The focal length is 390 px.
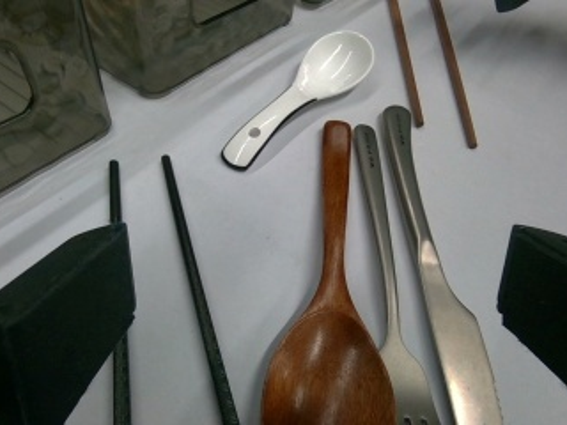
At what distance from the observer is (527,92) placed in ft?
0.934

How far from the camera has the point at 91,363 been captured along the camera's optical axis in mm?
72

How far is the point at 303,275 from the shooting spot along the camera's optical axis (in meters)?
0.164

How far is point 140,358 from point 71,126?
0.368 ft

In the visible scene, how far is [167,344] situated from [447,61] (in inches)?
11.20

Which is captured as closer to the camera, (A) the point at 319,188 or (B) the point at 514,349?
(B) the point at 514,349

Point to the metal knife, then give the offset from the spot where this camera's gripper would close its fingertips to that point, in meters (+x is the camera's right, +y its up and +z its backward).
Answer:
(438, 310), offset (0.054, -0.033, -0.043)

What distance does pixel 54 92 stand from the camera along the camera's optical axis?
6.34 inches

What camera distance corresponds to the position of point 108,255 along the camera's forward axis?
7.7 centimetres

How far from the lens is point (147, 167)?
0.620 feet

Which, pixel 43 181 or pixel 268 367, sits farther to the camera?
pixel 43 181

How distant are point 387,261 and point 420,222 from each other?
3.1 centimetres

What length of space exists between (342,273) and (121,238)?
95 millimetres

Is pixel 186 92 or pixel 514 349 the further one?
pixel 186 92

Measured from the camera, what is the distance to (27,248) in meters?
0.154

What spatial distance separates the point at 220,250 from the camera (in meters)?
0.165

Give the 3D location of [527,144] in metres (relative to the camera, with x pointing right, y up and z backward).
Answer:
(0.156, 0.044, -0.245)

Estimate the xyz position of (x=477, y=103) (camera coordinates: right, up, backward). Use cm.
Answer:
(13.5, 7.6, -26.6)

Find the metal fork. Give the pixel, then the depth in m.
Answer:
[390, 293], 0.159 m

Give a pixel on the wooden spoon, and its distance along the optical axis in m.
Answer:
(330, 353), 0.128 m
